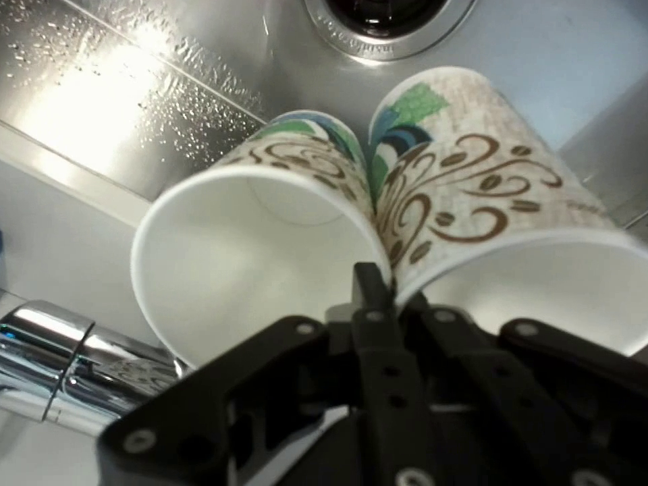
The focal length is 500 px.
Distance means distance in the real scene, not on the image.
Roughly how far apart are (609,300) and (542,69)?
0.250m

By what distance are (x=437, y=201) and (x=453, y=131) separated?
0.041m

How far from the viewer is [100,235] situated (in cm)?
24.9

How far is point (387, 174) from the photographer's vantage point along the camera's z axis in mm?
196

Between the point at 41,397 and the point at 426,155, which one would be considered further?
the point at 41,397

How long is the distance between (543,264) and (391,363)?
0.107 meters

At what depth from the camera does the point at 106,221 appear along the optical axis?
24.3 centimetres

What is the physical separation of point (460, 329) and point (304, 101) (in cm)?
29.3

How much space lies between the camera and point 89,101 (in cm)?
38.3

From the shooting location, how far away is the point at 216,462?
0.085 meters

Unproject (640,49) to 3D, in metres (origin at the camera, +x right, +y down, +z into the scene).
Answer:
(0.211, -0.129, 0.348)

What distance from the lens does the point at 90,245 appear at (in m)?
0.254

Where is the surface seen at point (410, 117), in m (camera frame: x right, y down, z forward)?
(0.035, -0.052, 0.209)

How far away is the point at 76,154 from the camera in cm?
41.3

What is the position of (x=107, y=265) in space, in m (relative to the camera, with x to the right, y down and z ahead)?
(-0.118, 0.012, 0.262)

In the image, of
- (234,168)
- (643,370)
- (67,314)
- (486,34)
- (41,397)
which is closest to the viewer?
(643,370)

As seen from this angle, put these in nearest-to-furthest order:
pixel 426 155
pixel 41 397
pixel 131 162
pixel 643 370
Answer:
pixel 643 370
pixel 426 155
pixel 41 397
pixel 131 162

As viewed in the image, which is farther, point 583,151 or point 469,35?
point 583,151

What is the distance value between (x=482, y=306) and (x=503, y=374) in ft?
0.324

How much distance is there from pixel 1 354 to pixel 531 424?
201mm

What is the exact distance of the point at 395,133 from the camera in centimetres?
20.9

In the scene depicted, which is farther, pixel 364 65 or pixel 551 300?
pixel 364 65

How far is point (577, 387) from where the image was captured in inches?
4.41
